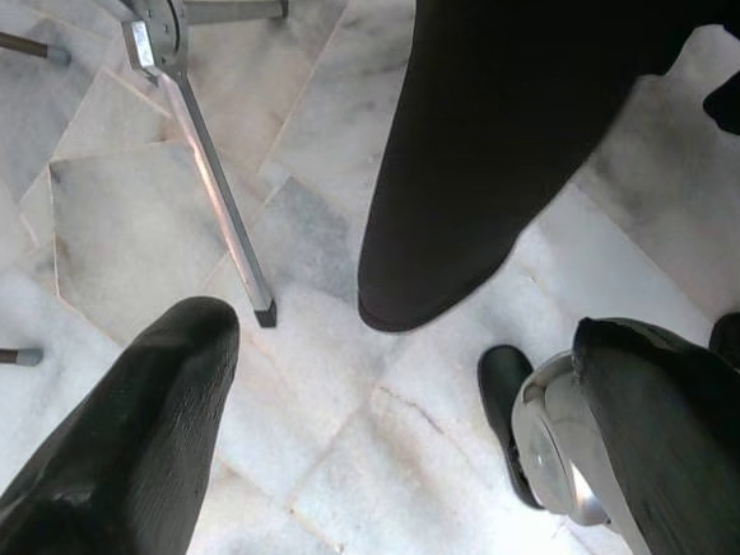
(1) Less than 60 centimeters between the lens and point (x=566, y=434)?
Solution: yes
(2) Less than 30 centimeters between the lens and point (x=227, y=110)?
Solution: no
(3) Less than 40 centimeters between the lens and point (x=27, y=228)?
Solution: no
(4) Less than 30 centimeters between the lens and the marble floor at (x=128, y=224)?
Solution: no
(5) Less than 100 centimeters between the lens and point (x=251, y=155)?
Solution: yes
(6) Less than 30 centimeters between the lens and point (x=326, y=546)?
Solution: no
